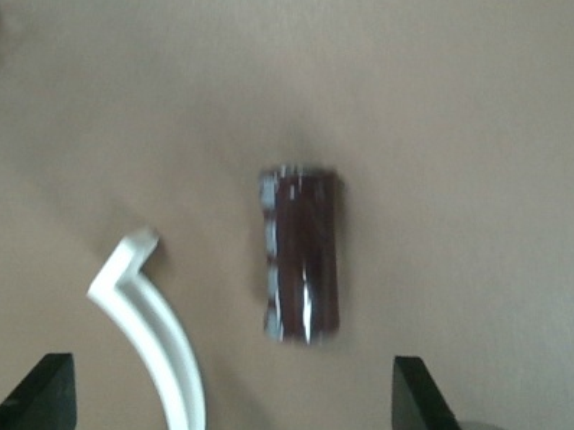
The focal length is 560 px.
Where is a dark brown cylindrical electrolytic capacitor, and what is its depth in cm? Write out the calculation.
Pixel: (297, 192)
Endpoints: (298, 166), (300, 341)
Apparent size = √((300 - 298)² + (341 - 166)²) = 175 px
Real size ≈ 6.3 cm
Distance = focal length × real size / apparent size = 560 × 6.3 / 175 = 20.2 cm
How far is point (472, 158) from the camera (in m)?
0.213
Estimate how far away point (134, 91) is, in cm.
23.1
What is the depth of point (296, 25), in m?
0.219
